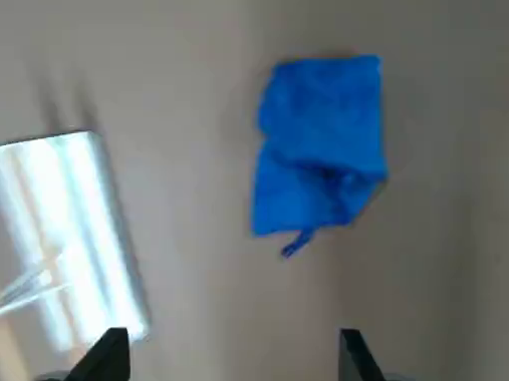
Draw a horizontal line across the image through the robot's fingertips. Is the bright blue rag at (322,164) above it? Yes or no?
Yes
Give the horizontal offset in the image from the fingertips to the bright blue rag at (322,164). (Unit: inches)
2.7 inches right
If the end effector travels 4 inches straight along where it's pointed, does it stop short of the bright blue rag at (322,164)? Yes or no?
Yes
